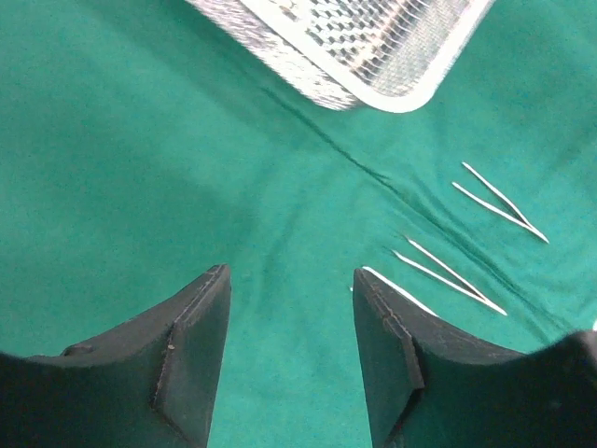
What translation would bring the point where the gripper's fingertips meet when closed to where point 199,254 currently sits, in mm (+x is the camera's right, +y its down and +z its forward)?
(-54, -1, 83)

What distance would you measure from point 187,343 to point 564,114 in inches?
12.91

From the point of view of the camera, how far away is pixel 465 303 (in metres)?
0.30

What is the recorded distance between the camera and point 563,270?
32.5cm

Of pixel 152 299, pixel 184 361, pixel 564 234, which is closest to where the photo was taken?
pixel 184 361

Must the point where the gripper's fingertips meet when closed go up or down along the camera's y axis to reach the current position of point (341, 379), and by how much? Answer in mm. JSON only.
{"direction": "down", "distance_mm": 87}

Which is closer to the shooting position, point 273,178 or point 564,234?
point 273,178

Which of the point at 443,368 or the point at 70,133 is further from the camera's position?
the point at 70,133

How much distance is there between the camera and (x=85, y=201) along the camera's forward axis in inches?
8.25

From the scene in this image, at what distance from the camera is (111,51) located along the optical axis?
0.666ft

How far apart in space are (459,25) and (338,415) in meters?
0.25

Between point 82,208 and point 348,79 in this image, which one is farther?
point 82,208

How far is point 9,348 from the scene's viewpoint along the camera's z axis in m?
0.21

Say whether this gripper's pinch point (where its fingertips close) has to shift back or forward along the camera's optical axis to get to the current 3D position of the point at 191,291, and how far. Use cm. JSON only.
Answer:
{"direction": "back", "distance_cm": 3.5}

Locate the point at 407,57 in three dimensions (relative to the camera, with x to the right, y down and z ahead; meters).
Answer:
(0.059, -0.091, 0.220)

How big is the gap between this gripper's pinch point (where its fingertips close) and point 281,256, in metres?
0.10

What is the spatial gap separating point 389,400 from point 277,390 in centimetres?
18.8

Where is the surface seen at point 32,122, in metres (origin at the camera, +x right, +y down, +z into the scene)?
(-0.132, -0.050, 0.197)

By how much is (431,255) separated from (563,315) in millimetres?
145

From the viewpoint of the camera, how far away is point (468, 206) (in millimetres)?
286

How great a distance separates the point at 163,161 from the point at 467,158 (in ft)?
0.66

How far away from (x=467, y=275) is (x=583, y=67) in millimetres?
179

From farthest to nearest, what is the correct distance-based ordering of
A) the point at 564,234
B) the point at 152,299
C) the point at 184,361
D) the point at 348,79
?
the point at 564,234
the point at 152,299
the point at 348,79
the point at 184,361

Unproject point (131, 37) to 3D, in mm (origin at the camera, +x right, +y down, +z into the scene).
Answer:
(-86, -95, 205)

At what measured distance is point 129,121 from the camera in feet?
0.69

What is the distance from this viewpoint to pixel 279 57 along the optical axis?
199 mm

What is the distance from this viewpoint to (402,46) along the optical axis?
23.9 centimetres
